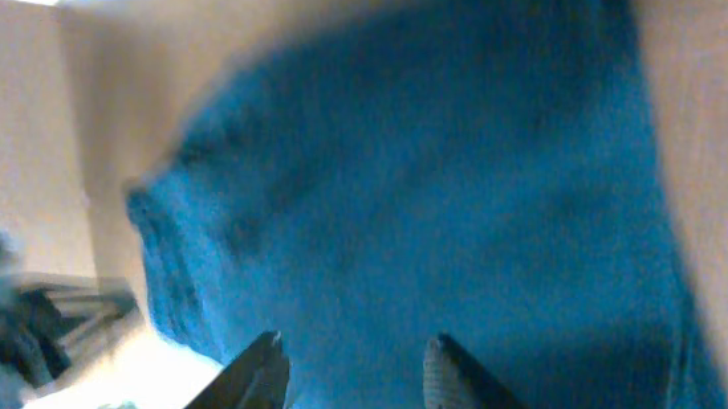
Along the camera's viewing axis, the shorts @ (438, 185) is 23.1 centimetres out.
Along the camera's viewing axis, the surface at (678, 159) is 15.4 centimetres out.
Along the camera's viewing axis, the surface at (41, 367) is 31.3 centimetres out.
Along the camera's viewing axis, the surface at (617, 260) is 17.3 centimetres out.
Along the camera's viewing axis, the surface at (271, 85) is 33.2 centimetres out.
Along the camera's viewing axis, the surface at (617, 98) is 16.5 centimetres out.
